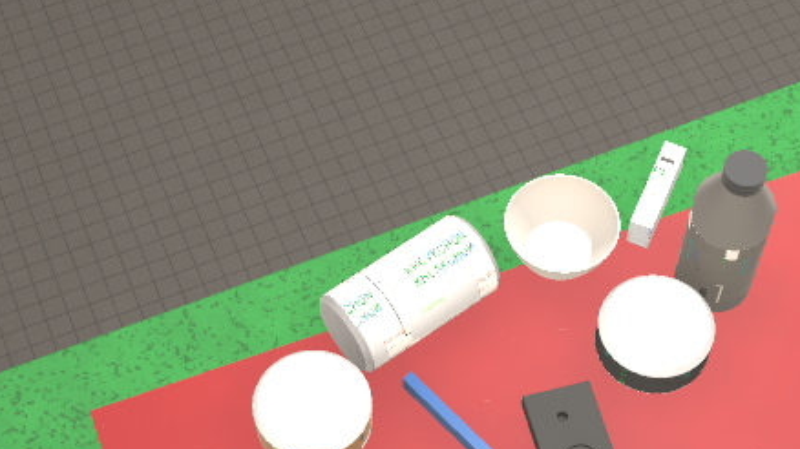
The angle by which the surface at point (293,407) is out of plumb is 90°.
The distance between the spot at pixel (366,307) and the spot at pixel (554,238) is 179 mm.
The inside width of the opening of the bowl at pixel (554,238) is 84 mm.
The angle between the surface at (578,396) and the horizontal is 0°.
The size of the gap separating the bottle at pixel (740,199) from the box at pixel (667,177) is 26 mm.
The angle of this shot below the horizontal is 58°.
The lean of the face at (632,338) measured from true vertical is 90°.
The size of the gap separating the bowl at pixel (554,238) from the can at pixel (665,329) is 21 mm.
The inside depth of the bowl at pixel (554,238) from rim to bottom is 39 mm.
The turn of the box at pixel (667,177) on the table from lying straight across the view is 66°.
